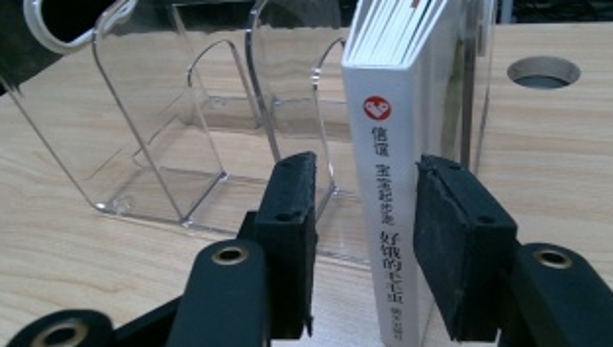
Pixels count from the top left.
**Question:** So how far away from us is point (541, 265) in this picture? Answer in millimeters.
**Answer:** 67

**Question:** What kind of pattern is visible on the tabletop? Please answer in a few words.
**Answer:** A light wood grain.

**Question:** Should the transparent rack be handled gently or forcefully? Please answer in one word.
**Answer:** Gently.

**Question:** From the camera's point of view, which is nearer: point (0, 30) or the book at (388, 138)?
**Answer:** book at (388, 138)

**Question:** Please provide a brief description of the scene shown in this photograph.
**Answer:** A pair of dark gripper fingers is positioned on either side of an upright book with a pale spine. The book stands at one end of a transparent rack with several dividers, which rests on a light wooden surface. A round hole is visible in the surface toward the right.

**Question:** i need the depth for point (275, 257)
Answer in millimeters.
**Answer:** 77

